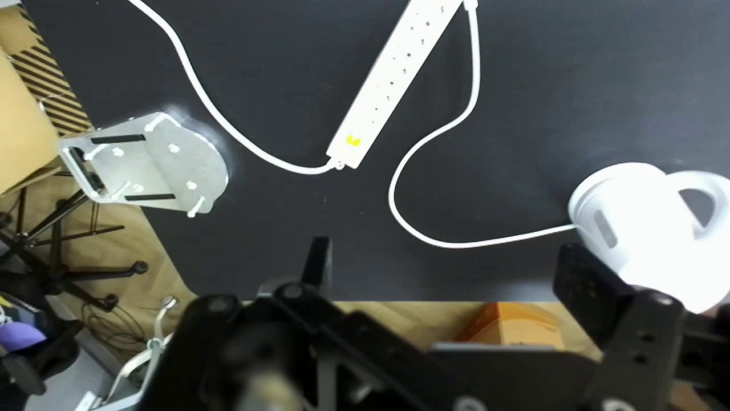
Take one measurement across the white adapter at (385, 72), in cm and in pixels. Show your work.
Actual size ≈ 5.1 cm
Opposite edges: (373, 65), (408, 86)
Size in the image = sqrt((408 - 373)^2 + (86 - 65)^2) = 41 px
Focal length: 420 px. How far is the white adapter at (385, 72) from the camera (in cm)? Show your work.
Depth = focal length * actual size / size in the image = 420 * 5.1 / 41 = 52.2 cm
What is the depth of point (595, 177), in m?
0.594
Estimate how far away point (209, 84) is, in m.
0.600
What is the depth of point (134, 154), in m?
0.671
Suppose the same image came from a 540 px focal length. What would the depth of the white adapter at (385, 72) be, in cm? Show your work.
Depth = focal length * actual size / size in the image = 540 * 5.1 / 41 = 67.2 cm
